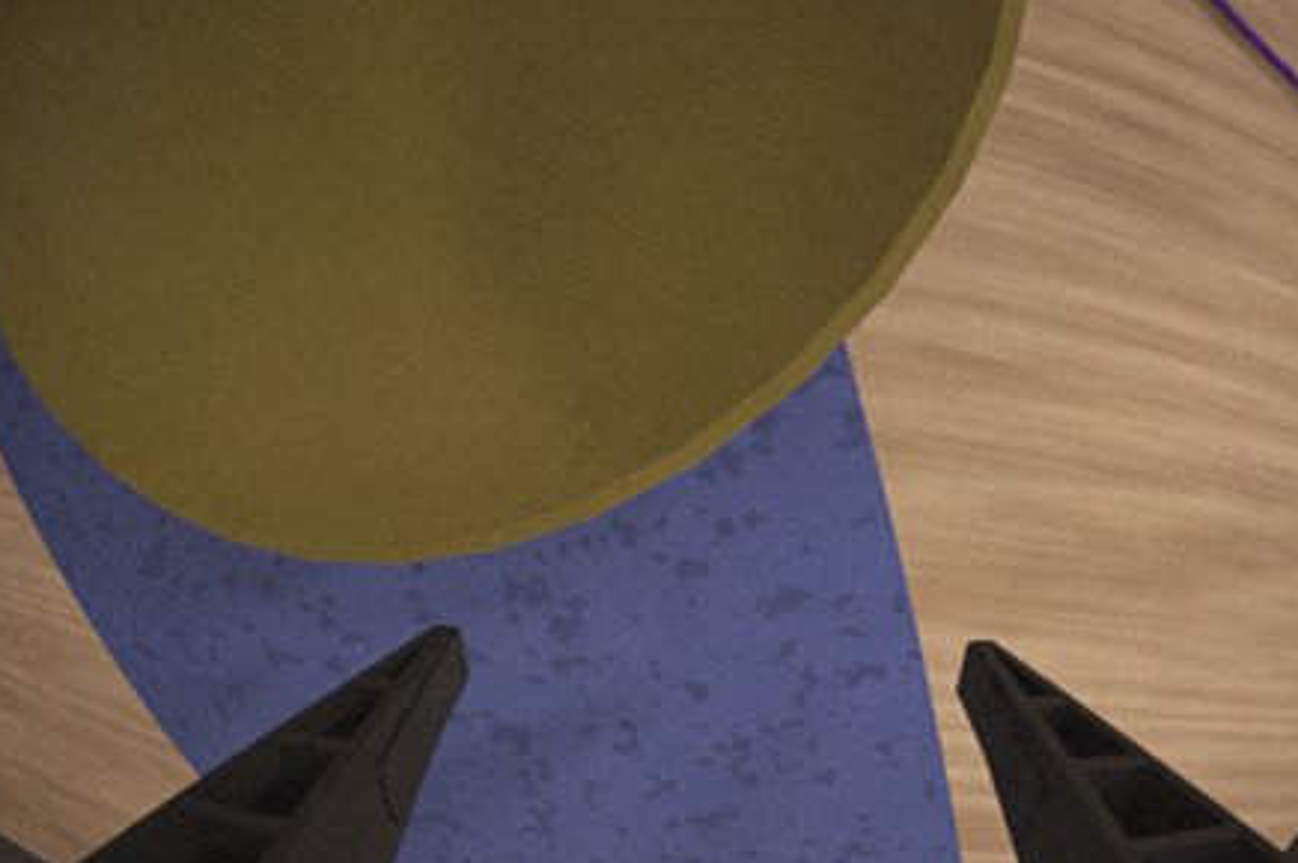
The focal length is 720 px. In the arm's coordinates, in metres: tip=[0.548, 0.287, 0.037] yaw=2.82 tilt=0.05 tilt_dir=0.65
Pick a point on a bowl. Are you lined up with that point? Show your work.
Bowl: pixel (454, 221)
Going straight down, the gripper lands at: (721, 550)
Error right in the picture ≈ -0.054 m
Error up in the picture ≈ 0.071 m
Picture right, in the arm's axes = (cos(yaw), sin(yaw)) = (cos(2.82), sin(2.82)) = (-0.949, 0.316)
Picture up, in the arm's axes = (-sin(yaw), cos(yaw)) = (-0.316, -0.949)
Move = error right × picture right + error up × picture up = -0.054 × (-0.949, 0.316) + 0.071 × (-0.316, -0.949) = (0.029, -0.084) m
Target = tip + move = (0.548, 0.287) + (0.029, -0.084) = (0.577, 0.203) m
Distance to move = √(0.029² + (-0.084)²) = 0.089 m
Lined up (within 0.02 m)? 0.089 ≥ 0.02, so no
